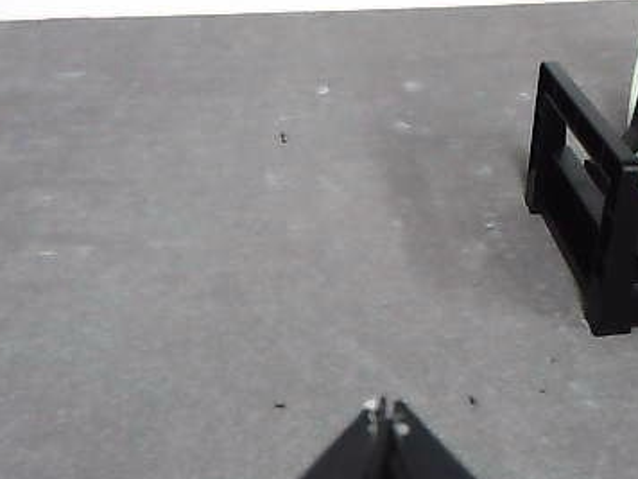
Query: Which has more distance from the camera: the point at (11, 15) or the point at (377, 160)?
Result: The point at (11, 15)
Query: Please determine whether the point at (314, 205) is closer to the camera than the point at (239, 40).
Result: Yes
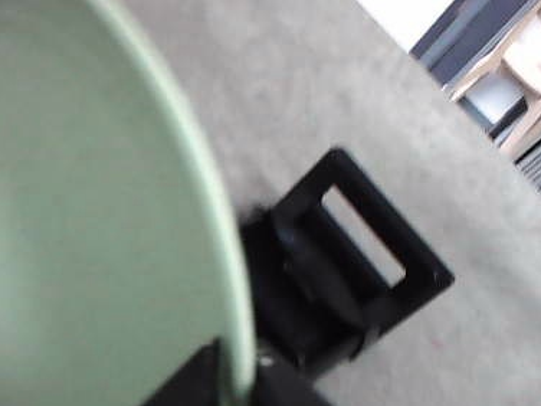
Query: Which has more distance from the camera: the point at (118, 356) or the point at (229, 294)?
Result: The point at (118, 356)
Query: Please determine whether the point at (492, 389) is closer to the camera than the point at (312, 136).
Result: Yes
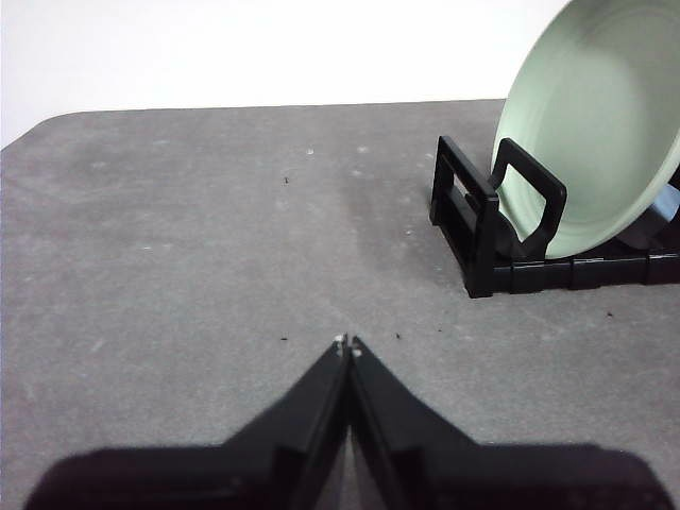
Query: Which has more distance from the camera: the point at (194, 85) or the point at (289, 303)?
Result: The point at (194, 85)
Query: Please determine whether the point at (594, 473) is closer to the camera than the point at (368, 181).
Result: Yes
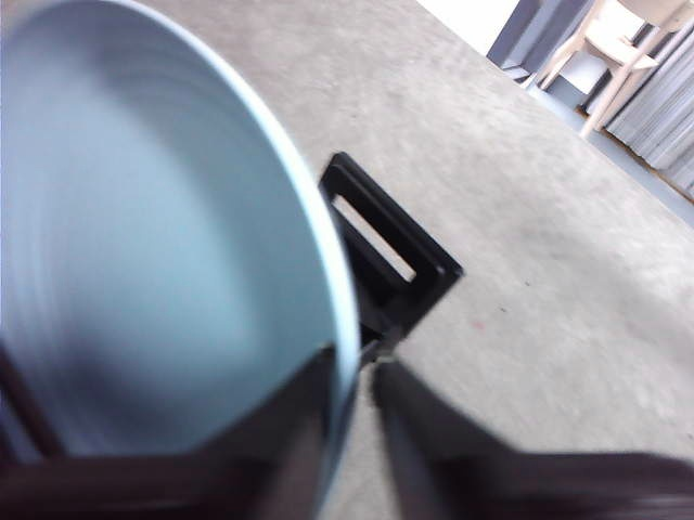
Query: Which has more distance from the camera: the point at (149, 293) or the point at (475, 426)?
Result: The point at (149, 293)
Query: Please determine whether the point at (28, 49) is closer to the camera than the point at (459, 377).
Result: Yes
